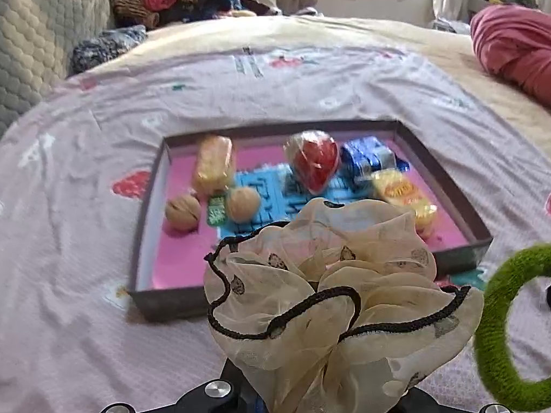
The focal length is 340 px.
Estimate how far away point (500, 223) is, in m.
0.321
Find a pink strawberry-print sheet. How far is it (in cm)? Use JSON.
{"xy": [45, 246], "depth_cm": 27.0}
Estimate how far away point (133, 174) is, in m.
0.361
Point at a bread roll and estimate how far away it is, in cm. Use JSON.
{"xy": [214, 164], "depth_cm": 33.3}
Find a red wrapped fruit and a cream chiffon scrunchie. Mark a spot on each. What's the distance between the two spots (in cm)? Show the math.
Red wrapped fruit: pixel (313, 162), depth ≈ 31.8 cm
Cream chiffon scrunchie: pixel (337, 301), depth ≈ 8.5 cm
Gap across the image ≈ 9.0 cm
Depth gap = 31.8 − 8.5 = 23.3 cm
Distance = √(gap across the image² + depth gap²) = √(9.0² + 23.3²) = 25.0 cm
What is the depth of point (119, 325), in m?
0.224
